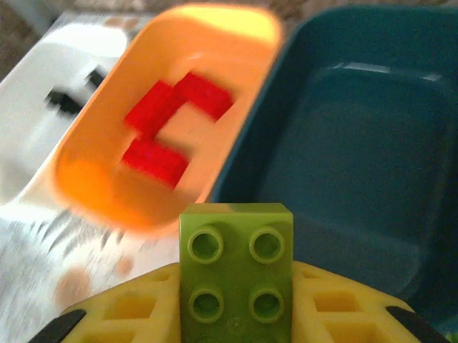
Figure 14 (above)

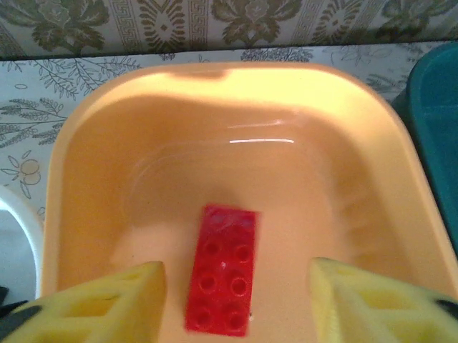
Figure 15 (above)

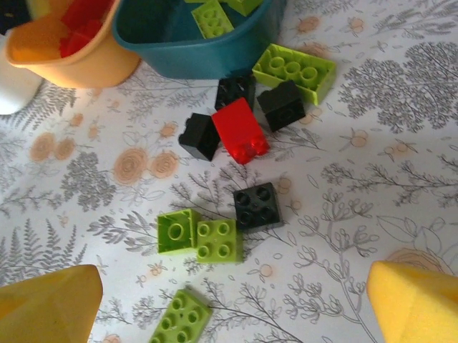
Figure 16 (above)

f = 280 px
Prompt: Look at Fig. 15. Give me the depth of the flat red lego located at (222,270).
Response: Approximately 14.9 cm.

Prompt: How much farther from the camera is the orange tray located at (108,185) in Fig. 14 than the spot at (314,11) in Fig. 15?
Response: 7.7 cm.

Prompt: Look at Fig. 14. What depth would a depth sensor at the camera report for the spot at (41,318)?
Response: Approximately 26.2 cm.

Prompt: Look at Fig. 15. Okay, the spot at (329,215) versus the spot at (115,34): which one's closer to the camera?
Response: The spot at (329,215).

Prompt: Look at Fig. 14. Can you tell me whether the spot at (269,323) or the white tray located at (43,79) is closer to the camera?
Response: The spot at (269,323).

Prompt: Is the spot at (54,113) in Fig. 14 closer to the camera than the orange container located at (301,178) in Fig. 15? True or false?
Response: False.

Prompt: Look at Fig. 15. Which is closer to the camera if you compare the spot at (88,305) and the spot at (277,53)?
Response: The spot at (88,305).

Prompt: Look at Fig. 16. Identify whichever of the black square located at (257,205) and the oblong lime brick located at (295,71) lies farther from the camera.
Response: The oblong lime brick.

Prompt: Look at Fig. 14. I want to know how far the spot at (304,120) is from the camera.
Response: Approximately 27.8 cm.

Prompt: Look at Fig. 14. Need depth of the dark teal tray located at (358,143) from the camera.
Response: Approximately 25.3 cm.

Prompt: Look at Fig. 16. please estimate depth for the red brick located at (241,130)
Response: Approximately 22.1 cm.

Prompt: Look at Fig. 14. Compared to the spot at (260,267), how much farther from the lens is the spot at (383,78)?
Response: Approximately 19.4 cm.

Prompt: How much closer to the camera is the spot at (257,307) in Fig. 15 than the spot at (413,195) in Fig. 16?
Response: 3.2 cm.

